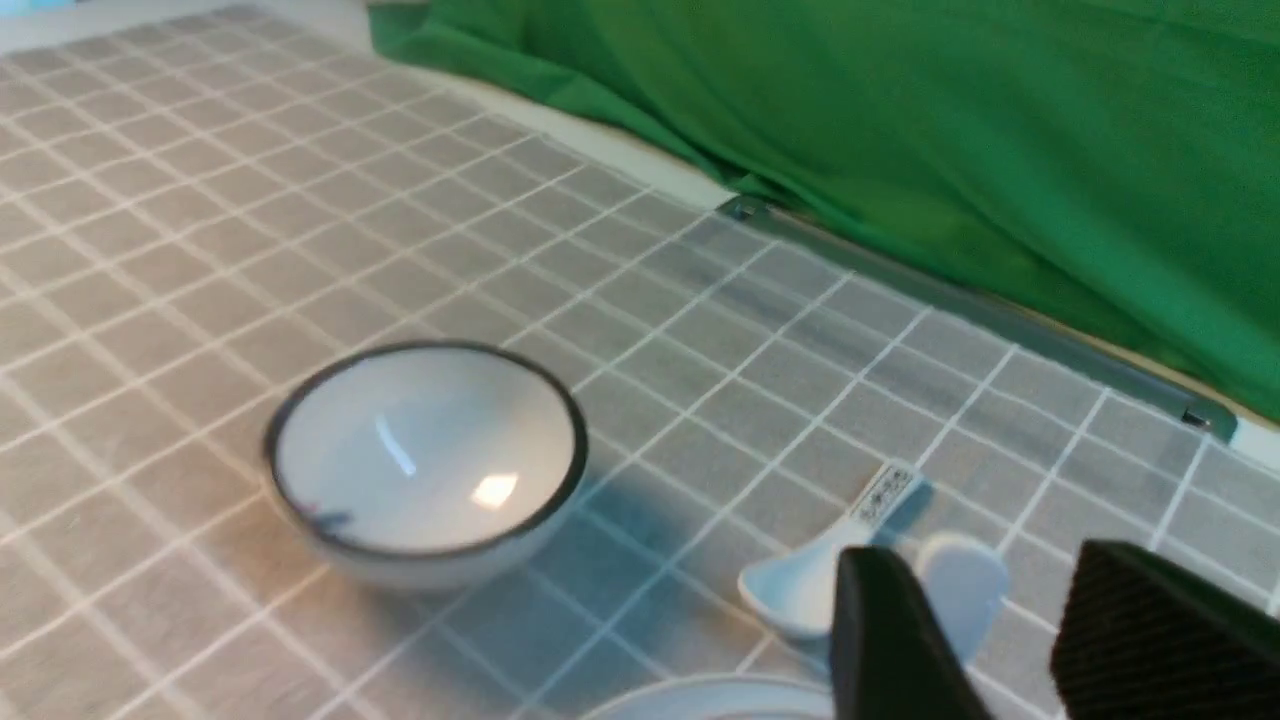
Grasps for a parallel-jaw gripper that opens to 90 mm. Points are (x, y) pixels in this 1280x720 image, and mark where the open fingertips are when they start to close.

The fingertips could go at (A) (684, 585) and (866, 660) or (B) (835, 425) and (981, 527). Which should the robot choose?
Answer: A

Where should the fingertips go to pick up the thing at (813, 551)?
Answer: [[787, 508], [907, 571]]

